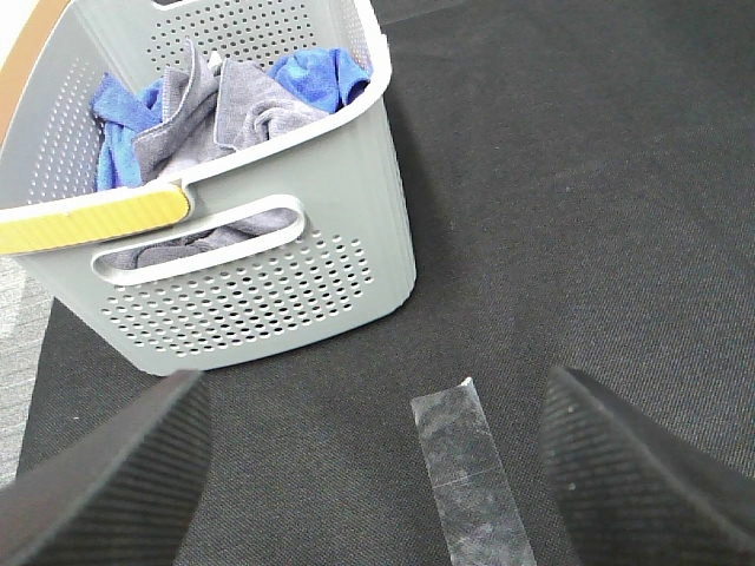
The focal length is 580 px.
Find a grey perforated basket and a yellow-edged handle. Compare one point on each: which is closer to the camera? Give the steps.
Grey perforated basket: at (295, 295), depth ≈ 38.2 cm
Yellow-edged handle: at (94, 223), depth ≈ 29.8 cm
Compare the depths: 29.8 < 38.2
Closer: yellow-edged handle
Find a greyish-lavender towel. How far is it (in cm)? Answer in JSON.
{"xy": [225, 112], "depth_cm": 46.3}
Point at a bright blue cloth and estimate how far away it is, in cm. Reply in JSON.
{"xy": [313, 72], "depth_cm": 51.2}
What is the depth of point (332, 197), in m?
0.330
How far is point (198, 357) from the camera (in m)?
0.417
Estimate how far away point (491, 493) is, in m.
0.347
